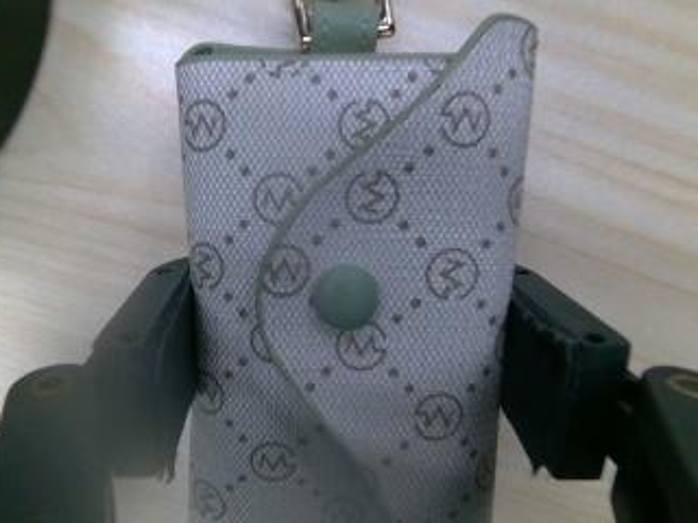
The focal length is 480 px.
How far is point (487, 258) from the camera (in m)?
0.07
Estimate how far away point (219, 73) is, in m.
0.07
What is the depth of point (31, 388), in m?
0.06
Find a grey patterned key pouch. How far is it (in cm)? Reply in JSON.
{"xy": [354, 149], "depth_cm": 7.1}
